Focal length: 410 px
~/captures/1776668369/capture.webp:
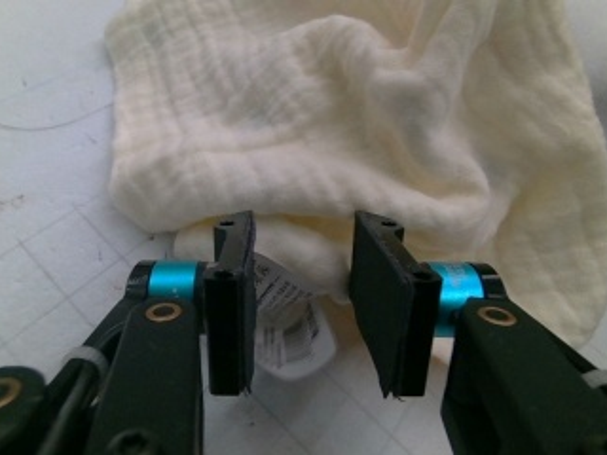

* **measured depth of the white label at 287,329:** 11 centimeters
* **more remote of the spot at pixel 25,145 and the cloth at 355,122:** the spot at pixel 25,145
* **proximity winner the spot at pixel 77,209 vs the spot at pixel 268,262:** the spot at pixel 268,262
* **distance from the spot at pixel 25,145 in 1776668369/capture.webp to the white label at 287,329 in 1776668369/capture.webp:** 11 centimeters
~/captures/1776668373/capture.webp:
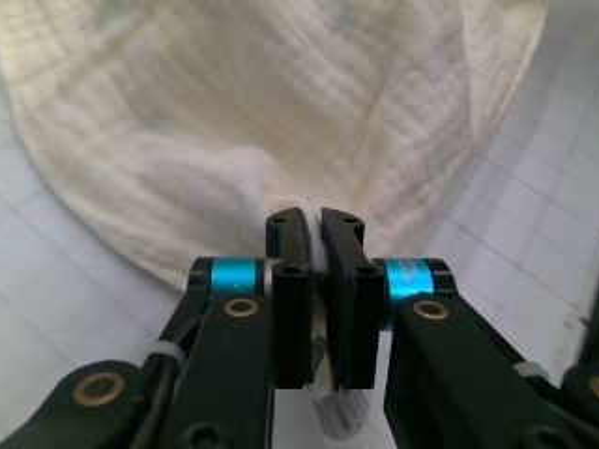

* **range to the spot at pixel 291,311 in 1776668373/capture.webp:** 8 centimeters
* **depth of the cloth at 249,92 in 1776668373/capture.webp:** 13 centimeters
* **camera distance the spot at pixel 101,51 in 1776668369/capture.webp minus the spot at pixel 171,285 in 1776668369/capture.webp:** 9 centimeters
